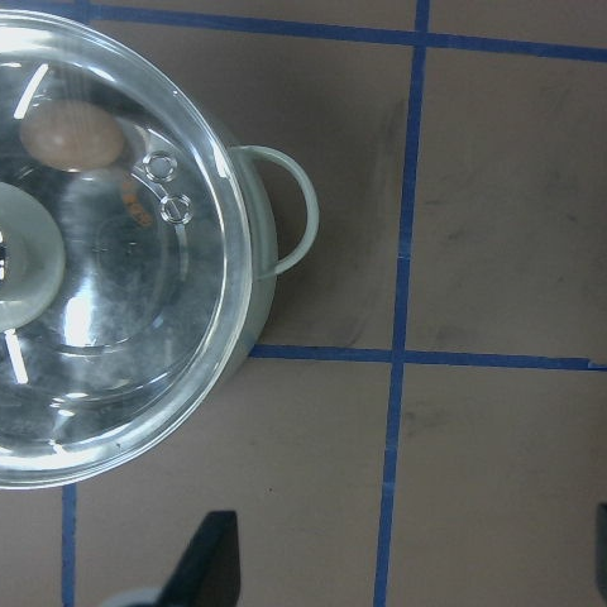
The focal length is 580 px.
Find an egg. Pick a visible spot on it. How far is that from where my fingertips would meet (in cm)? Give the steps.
Where the fingertips would meet: pixel (412, 519), depth ~ 16.0 cm
Egg: pixel (71, 135), depth ~ 34.1 cm
Forward = object depth - fingertip depth = 34.1 - 16.0 = 18.1 cm
Right of the fingertips ~ -18.7 cm
Down from the fingertips ~ -15.6 cm
Straight-line distance = sqrt(forward**2 + right**2 + down**2) = sqrt(18.1**2 + (-18.7)**2 + (-15.6)**2) = 30.3 cm
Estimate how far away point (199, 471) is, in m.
0.444
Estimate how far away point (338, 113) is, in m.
0.427
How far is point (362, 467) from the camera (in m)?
0.454
